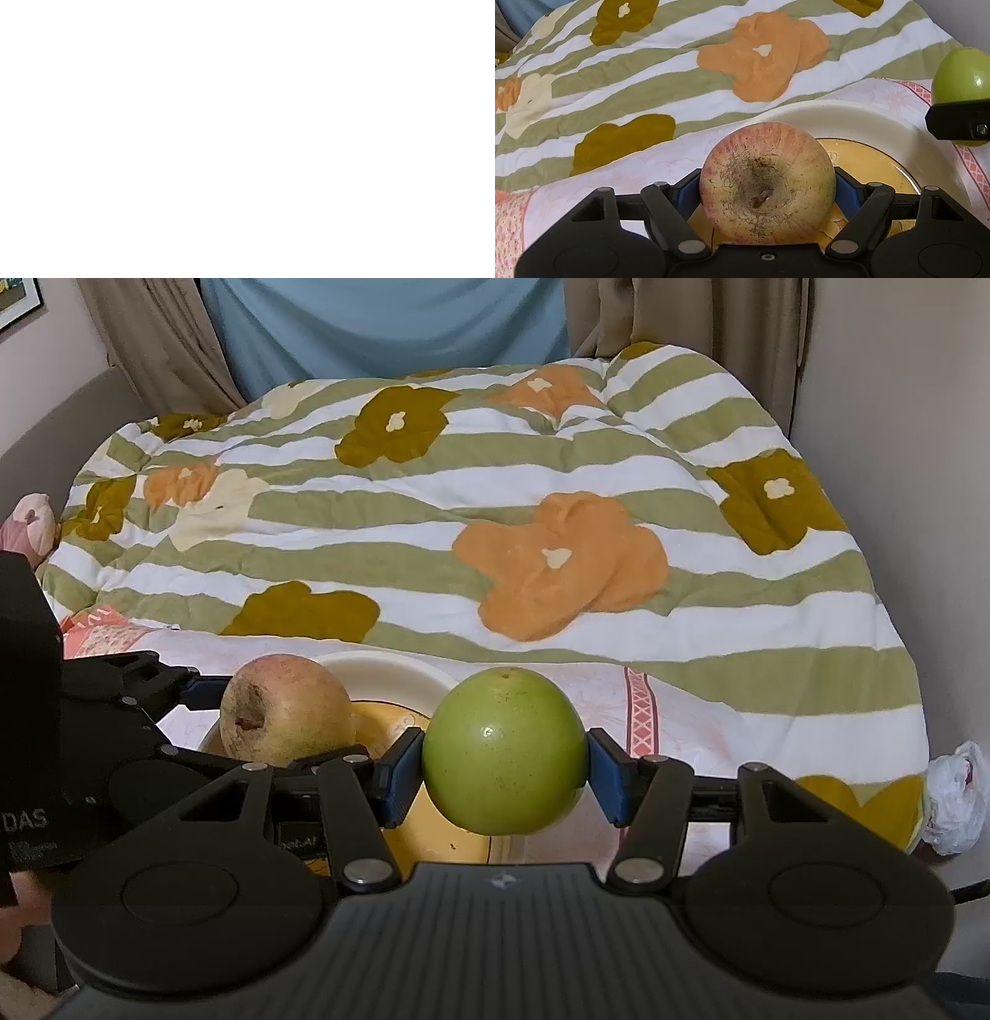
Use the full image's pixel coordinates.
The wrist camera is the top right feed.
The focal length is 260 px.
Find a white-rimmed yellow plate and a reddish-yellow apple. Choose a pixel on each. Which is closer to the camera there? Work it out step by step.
White-rimmed yellow plate: pixel (877, 125), depth ≈ 18.6 cm
Reddish-yellow apple: pixel (767, 183), depth ≈ 11.7 cm
Comparison: 11.7 < 18.6
Answer: reddish-yellow apple
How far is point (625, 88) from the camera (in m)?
0.512
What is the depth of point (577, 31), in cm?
65.8
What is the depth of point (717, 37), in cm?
58.3
